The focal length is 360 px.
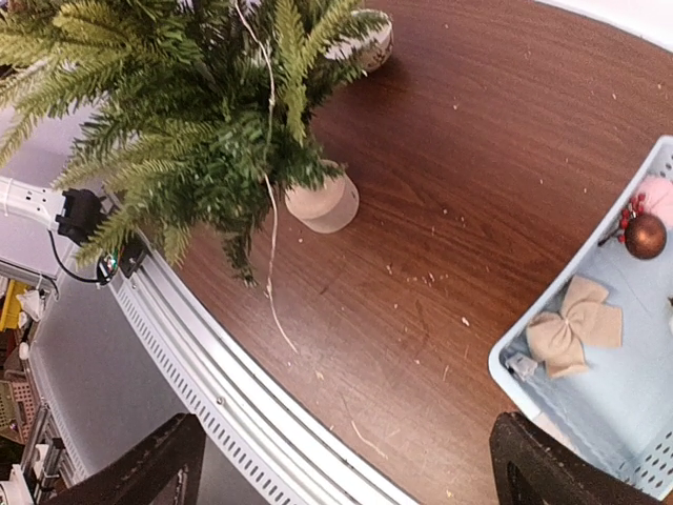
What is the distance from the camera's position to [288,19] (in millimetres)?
196

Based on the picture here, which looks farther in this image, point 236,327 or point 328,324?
point 236,327

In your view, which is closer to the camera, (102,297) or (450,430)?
(450,430)

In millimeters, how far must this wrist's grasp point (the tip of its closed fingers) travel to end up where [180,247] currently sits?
197

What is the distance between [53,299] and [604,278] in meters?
1.053

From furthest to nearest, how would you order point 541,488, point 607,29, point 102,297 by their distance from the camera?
point 102,297
point 607,29
point 541,488

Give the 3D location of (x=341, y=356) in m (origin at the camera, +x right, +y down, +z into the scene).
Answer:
(0.000, 0.117, 0.382)

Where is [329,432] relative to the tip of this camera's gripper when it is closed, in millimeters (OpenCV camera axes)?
(-15, 147, 266)

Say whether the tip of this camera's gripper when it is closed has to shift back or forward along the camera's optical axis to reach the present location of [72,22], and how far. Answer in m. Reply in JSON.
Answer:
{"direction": "forward", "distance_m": 0.019}

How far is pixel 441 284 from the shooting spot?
367 mm

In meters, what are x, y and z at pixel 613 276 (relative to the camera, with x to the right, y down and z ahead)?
(0.279, 0.027, 0.292)

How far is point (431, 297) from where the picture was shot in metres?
0.366

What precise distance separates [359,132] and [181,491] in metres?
0.459

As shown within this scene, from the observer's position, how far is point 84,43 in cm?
14.0

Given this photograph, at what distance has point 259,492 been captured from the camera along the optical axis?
1.178 ft

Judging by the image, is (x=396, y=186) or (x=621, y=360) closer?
(x=621, y=360)

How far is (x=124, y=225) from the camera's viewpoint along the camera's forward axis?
0.698ft

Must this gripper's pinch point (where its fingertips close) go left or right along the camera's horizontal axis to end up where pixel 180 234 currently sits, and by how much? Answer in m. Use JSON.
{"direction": "left", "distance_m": 0.117}

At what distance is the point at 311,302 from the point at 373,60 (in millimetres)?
341

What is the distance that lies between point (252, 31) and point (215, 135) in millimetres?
87

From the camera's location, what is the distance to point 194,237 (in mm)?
527

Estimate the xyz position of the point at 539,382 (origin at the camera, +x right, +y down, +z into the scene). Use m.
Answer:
(0.190, 0.127, 0.290)

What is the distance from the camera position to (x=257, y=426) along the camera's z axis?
39.0cm

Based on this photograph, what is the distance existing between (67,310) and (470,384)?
80.7 centimetres

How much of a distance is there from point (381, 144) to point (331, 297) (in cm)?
20.6

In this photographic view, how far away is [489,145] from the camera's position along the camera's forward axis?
1.289 ft

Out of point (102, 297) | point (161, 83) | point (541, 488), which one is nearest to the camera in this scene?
point (541, 488)
